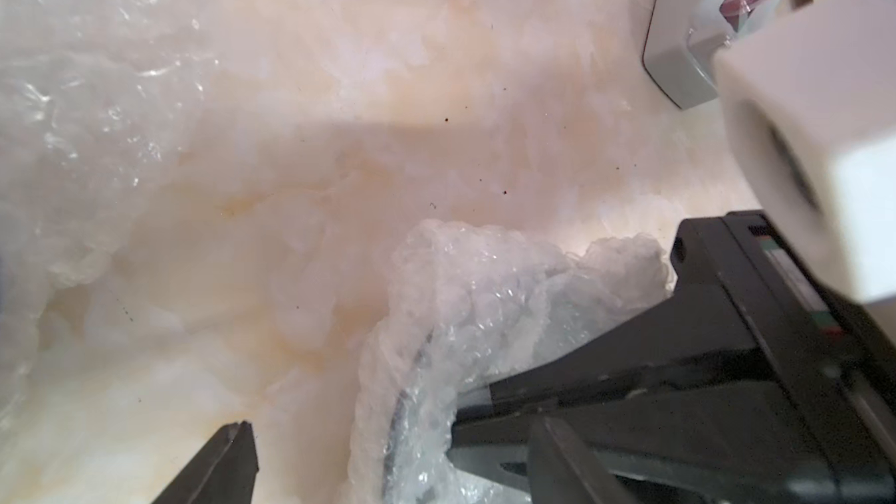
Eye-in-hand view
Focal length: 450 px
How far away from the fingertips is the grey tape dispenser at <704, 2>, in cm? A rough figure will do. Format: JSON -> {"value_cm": 30}
